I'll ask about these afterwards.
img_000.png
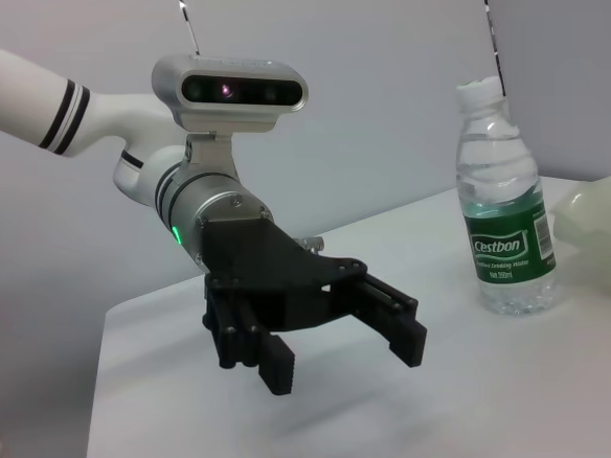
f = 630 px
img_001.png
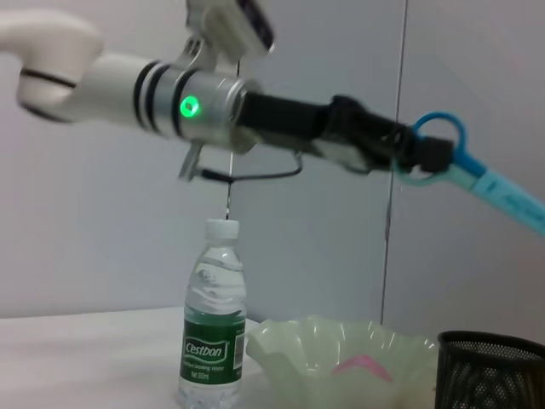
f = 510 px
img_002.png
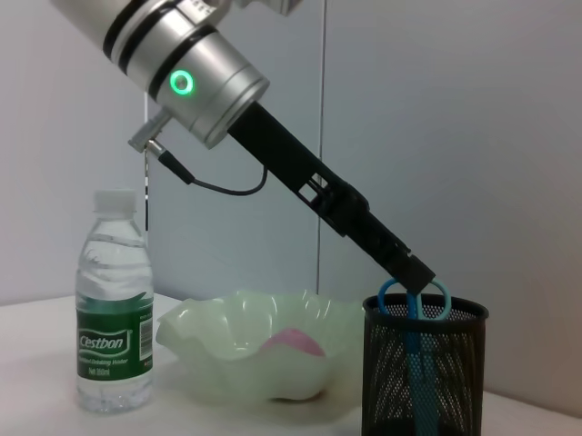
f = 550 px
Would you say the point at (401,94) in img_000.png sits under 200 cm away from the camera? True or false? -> true
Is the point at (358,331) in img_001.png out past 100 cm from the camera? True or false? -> false
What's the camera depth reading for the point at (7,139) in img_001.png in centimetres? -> around 76.8 cm
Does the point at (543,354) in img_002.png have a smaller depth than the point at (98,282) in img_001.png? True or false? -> true
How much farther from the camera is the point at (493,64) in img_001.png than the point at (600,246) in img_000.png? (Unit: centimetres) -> 11.2 cm
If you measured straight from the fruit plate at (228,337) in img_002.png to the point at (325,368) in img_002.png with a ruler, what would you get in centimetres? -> around 16.7 cm
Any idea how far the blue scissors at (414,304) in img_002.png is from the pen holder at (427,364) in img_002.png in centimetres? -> around 5.9 cm
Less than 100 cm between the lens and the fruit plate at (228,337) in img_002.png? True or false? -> true
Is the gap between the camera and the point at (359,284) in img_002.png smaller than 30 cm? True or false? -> false
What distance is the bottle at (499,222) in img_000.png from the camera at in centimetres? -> around 46.2 cm
